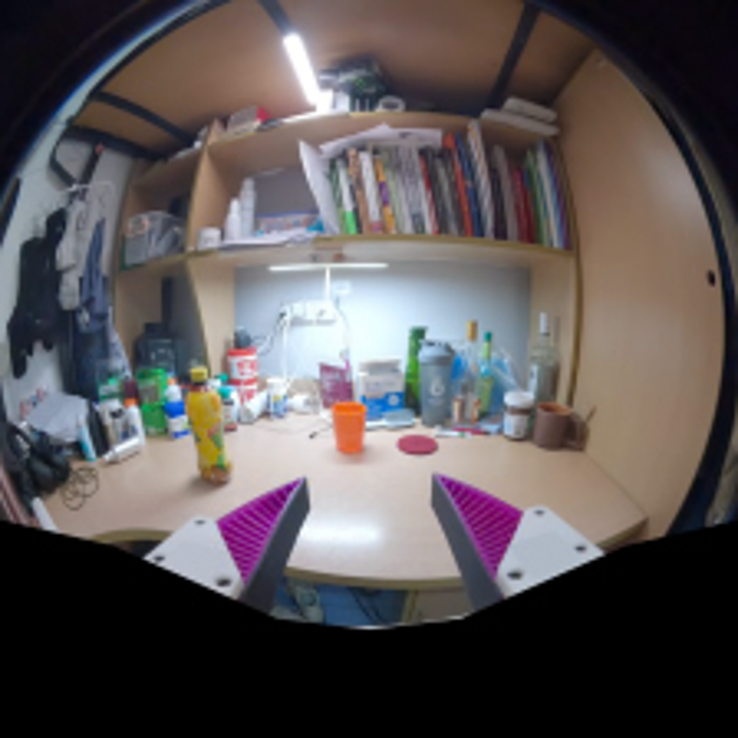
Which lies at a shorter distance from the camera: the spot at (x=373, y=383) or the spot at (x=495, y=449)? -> the spot at (x=495, y=449)
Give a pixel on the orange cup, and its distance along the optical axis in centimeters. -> (x=347, y=426), 58.3 centimeters
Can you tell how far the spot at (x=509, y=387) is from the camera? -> around 76.5 centimeters
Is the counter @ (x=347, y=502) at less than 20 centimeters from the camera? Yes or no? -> no
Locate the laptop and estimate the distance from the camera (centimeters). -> I don't see a laptop.
